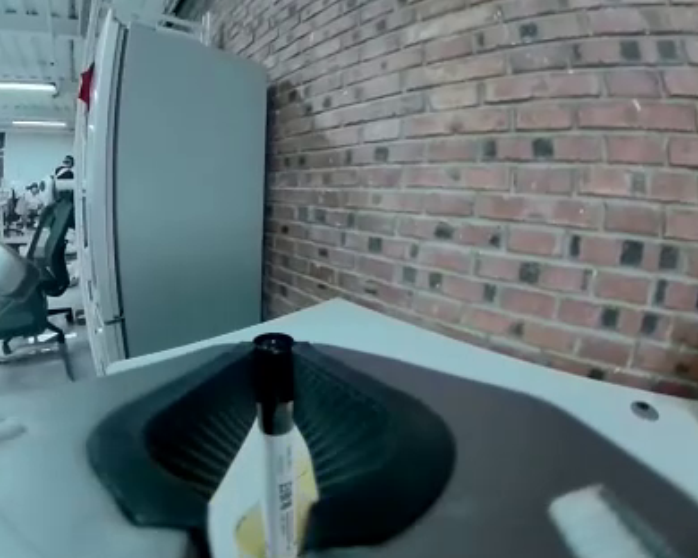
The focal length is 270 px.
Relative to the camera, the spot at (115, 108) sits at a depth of 40 cm.
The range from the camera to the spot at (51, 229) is 108 cm.
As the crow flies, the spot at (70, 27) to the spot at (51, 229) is 232 cm.
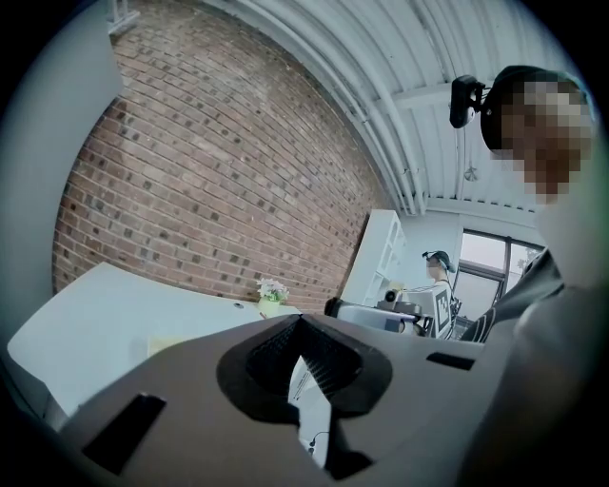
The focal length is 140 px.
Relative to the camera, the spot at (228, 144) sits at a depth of 61 cm.
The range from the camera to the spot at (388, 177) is 174 cm.
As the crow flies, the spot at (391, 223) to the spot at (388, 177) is 89 cm.
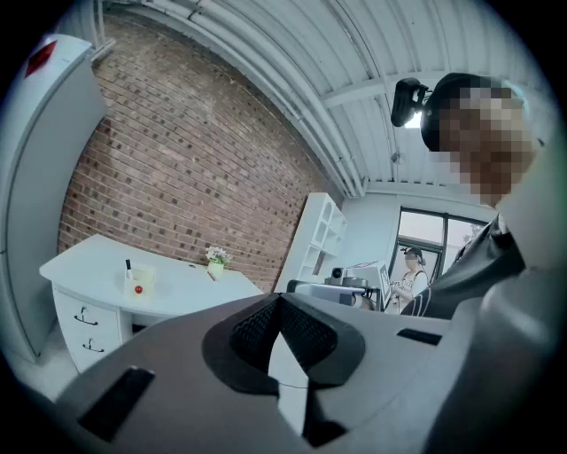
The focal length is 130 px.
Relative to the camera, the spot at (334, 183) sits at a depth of 233 cm.
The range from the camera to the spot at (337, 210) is 183 cm.
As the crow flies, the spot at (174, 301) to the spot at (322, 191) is 214 cm.
